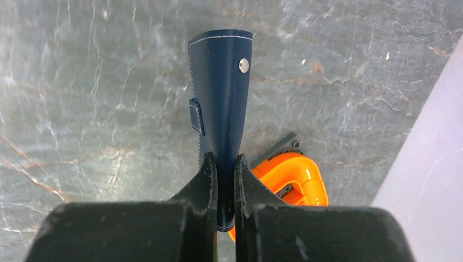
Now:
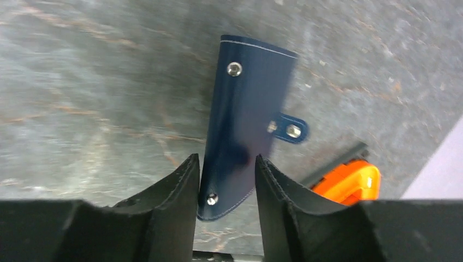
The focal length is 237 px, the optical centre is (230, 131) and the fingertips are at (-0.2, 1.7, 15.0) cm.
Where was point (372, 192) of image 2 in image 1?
[316, 183]
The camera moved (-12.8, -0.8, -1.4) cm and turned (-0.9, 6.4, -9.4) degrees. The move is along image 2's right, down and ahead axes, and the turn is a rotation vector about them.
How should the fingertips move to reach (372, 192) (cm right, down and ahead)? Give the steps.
Match in image 1: (316, 183)
Lens distortion: small
Corrected for the turn = (316, 183) rotated by (0.9, -6.4, 9.4) degrees = (278, 188)
Parallax in x = 278 - 372 = -94 px
Pixels from centre = 278 - 230 = 48 px
Depth = (focal length * move right - pixels from centre * move ahead) / parallax = (237 * (-12.8) - 48 * (-1.4)) / (-94) = (-3033.6 - (-67.2)) / (-94) = -2966.4 / (-94) = 31.6 cm
Right of the camera ≈ 19.2 cm
Down from the camera ≈ 8.2 cm
From the fingertips = (right, down, depth) - fingertips = (19.2, 8.2, 31.6) - (-0.2, 1.7, 15.0) = (19.4, 6.5, 16.6) cm
If I closed now, would that point be between the fingertips? no
